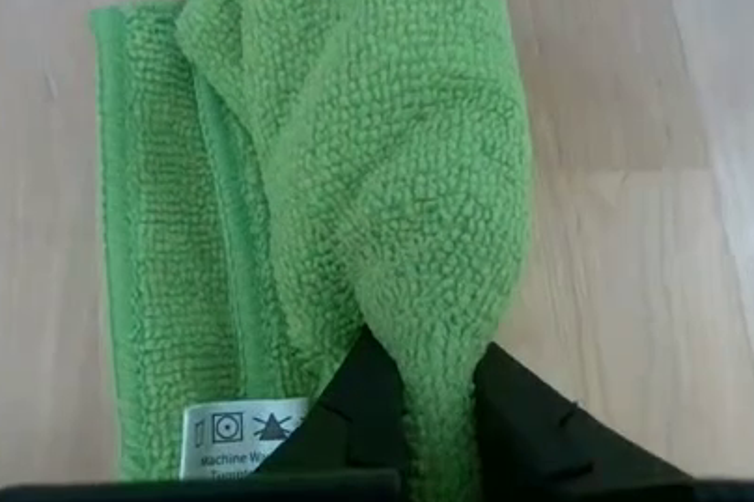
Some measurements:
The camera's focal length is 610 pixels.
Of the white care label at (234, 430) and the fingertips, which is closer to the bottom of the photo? the white care label at (234, 430)
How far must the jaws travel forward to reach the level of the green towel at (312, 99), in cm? around 2.0 centimetres
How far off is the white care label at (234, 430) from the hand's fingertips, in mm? around 36 millimetres
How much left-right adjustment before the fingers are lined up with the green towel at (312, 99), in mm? left 21 millimetres
